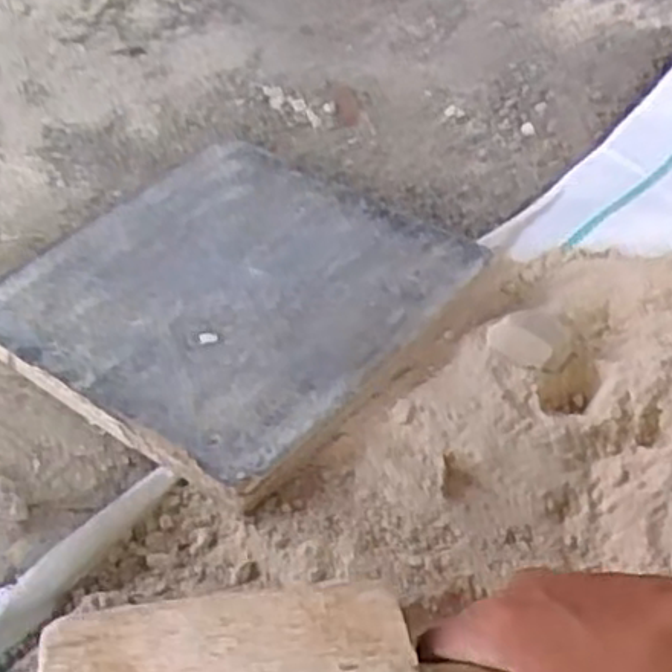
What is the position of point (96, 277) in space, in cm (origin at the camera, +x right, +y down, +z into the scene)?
(-14.9, -3.6, 63.1)

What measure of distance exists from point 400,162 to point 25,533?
0.39 m

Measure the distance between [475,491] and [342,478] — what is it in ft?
0.23

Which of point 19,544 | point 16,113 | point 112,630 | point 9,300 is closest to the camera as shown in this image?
point 112,630

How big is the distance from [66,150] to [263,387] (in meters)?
0.28

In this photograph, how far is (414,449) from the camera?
54.3 centimetres

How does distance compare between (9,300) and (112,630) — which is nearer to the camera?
(112,630)

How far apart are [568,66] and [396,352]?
0.37 meters

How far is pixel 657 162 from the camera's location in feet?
2.42

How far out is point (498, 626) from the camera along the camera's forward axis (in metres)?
0.38

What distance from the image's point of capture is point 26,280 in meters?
0.63

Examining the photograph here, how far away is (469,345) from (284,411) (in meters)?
0.12

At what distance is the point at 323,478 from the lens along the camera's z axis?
0.53 meters

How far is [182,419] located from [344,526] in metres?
0.11

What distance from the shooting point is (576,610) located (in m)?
0.36

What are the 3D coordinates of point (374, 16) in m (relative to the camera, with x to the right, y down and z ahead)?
(0.032, -0.265, 0.860)

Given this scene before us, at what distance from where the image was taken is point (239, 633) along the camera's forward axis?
38.4 centimetres

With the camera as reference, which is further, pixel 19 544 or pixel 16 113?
pixel 16 113

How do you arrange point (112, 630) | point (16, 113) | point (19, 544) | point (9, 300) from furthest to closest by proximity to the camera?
point (16, 113) → point (9, 300) → point (19, 544) → point (112, 630)

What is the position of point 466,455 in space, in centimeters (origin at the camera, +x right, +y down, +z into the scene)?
(7.0, 6.4, 53.7)

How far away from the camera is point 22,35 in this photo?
795 mm

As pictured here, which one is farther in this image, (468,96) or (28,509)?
(468,96)

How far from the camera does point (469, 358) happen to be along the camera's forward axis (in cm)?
58.7
